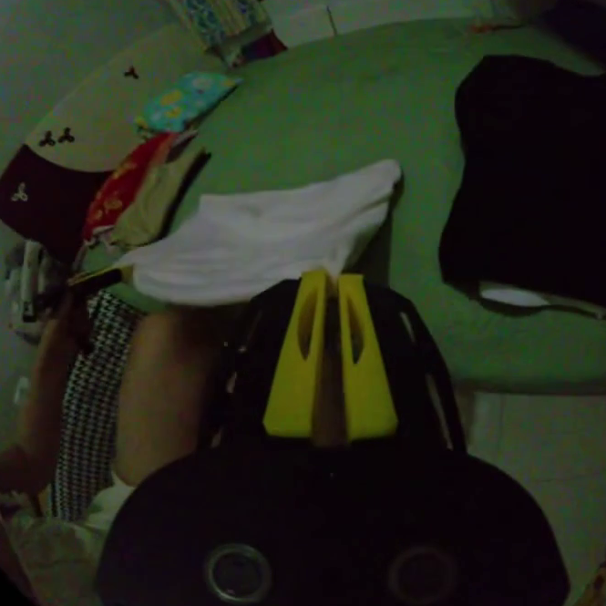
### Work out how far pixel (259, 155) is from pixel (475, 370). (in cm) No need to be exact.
63 centimeters

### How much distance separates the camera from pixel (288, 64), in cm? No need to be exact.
92 centimeters

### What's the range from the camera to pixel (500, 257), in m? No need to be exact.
0.20 meters

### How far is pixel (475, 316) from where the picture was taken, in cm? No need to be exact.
25 centimeters

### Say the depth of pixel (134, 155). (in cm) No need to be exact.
93 centimeters

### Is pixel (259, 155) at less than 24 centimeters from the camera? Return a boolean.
false

